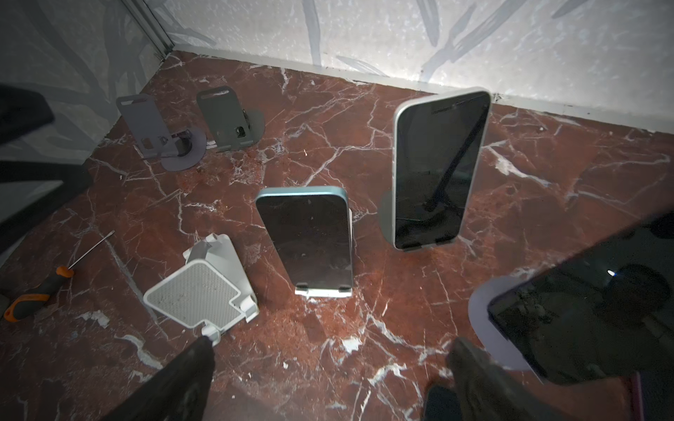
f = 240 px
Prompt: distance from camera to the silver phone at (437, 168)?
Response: 20.1 cm

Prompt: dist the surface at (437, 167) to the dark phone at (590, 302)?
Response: 13.3 cm

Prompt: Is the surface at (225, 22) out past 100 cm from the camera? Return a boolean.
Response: False

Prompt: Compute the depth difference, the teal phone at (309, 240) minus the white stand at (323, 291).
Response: -7.6 cm

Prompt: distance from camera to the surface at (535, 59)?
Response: 33.2 cm

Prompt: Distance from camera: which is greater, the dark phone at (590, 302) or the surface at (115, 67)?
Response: The surface at (115, 67)

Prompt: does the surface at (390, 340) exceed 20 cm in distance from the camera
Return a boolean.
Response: True

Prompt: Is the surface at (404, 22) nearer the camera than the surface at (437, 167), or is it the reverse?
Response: The surface at (437, 167)

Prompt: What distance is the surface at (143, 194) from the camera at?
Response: 38.6 cm

